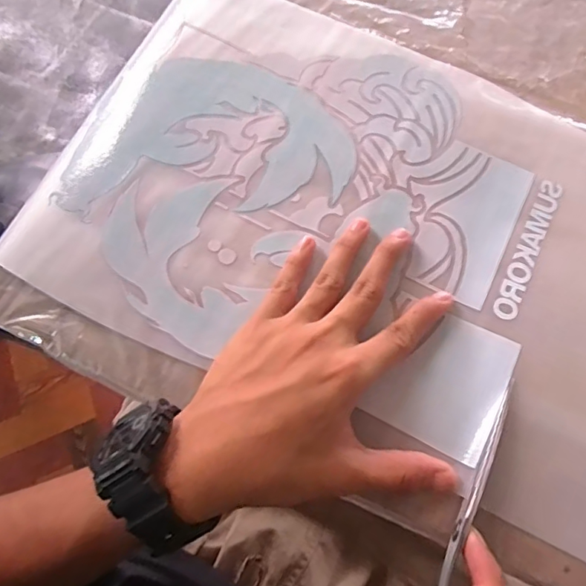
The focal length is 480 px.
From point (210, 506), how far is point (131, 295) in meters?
0.135

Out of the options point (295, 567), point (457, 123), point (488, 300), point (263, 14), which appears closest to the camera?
point (488, 300)

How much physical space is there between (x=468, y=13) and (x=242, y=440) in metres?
0.354

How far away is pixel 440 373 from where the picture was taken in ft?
0.920

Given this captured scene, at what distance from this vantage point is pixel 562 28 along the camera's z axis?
0.347 metres

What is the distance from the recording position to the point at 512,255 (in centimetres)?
29.8

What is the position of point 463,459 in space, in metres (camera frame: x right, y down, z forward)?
(0.093, 0.088, 0.262)

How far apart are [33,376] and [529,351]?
3.637 ft

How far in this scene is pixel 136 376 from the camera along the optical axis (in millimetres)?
298

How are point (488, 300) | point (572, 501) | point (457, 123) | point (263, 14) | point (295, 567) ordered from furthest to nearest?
point (295, 567) → point (263, 14) → point (457, 123) → point (488, 300) → point (572, 501)

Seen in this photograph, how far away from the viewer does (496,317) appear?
0.287 meters

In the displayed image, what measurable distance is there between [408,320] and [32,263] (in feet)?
0.788

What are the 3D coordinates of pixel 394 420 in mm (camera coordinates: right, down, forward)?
(58, 70, 272)

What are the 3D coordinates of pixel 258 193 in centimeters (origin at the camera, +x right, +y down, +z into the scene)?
(-2.2, -6.9, 32.2)

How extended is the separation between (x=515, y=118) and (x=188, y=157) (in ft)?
0.766

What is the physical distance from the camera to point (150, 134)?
0.341 meters

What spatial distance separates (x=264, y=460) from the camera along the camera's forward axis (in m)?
0.238

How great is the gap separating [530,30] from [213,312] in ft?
1.073

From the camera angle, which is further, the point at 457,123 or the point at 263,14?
the point at 263,14

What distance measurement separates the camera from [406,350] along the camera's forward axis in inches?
10.82

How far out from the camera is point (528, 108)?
323mm

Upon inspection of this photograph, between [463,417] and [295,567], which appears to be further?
[295,567]

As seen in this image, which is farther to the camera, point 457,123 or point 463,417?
point 457,123
